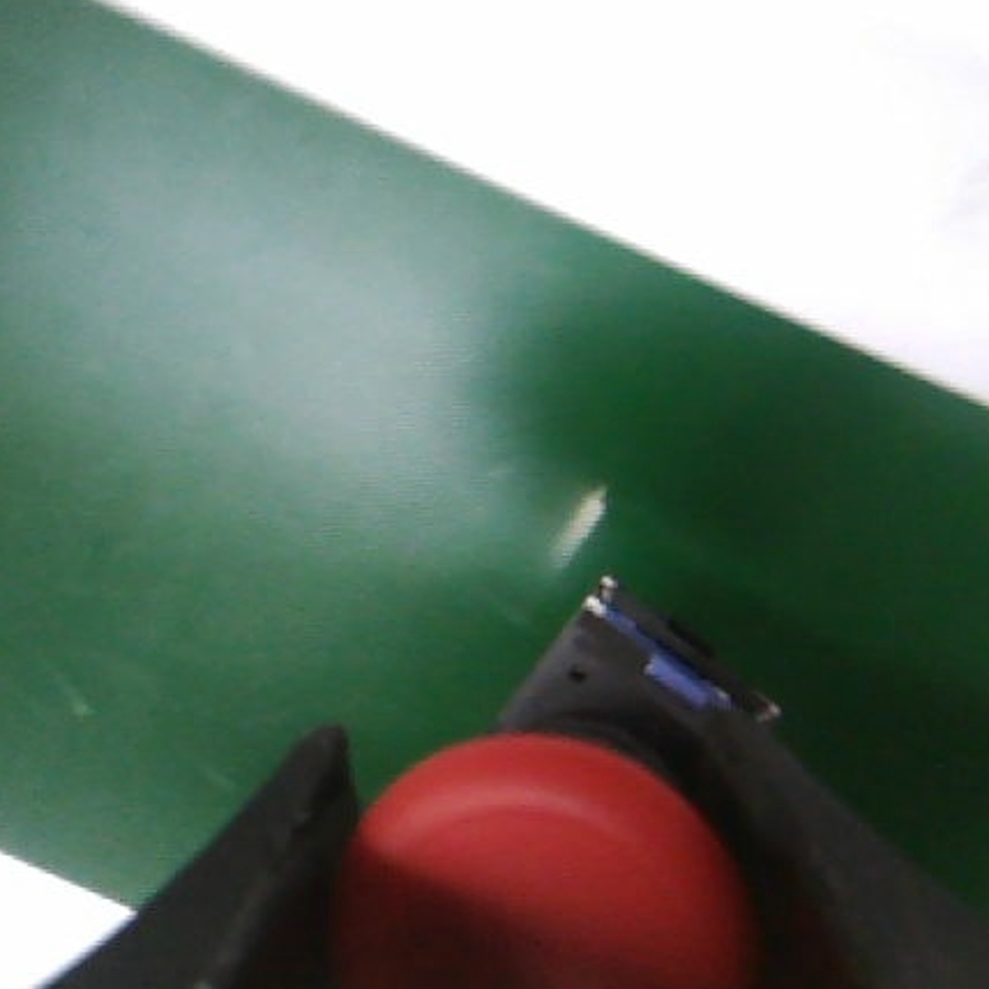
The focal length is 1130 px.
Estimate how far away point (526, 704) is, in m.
0.14
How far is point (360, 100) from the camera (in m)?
0.25
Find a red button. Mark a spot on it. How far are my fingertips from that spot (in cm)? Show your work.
Where the fingertips would meet: at (540, 810), depth ~ 11.7 cm
Red button: at (542, 914), depth ~ 9.0 cm
Forward = object depth - fingertip depth = 9.0 - 11.7 = -2.7 cm
Right of the fingertips ~ 0.0 cm
Down from the fingertips ~ 0.1 cm
Distance = sqrt(forward**2 + right**2 + down**2) = sqrt((-2.7)**2 + 0.0**2 + 0.1**2) = 2.7 cm
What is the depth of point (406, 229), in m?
0.19
